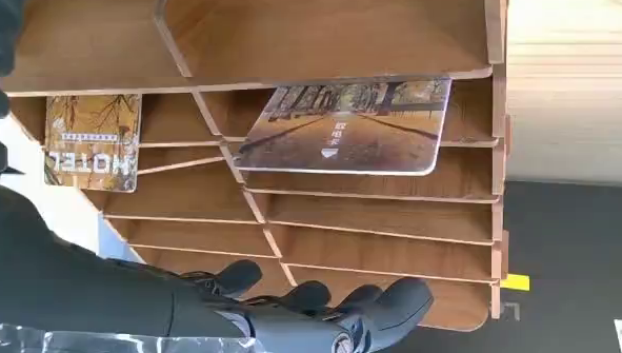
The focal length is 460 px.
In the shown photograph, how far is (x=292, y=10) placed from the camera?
0.156m

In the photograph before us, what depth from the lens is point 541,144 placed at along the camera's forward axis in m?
0.317

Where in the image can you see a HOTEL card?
(93,141)

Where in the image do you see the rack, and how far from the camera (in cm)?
[342,20], 14.6 cm

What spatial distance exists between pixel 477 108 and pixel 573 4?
0.342ft

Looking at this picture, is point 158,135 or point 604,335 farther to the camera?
point 604,335

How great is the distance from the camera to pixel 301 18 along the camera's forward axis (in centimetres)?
15.2

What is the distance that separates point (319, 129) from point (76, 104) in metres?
0.134

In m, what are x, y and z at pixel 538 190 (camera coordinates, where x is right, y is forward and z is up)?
(0.183, 0.362, -0.011)

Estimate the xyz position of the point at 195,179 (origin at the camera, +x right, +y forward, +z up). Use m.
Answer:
(-0.059, 0.232, -0.002)

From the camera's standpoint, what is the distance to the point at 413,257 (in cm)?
20.1

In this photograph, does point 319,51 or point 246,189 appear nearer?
point 319,51

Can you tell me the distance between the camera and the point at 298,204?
0.663ft

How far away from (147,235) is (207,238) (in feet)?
0.137

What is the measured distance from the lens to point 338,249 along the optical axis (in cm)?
21.4

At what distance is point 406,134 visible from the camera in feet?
0.372

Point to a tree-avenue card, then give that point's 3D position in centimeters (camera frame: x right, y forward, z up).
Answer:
(346, 126), at (1.0, 12.2, 1.3)

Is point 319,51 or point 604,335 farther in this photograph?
point 604,335

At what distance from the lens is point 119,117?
0.633 feet
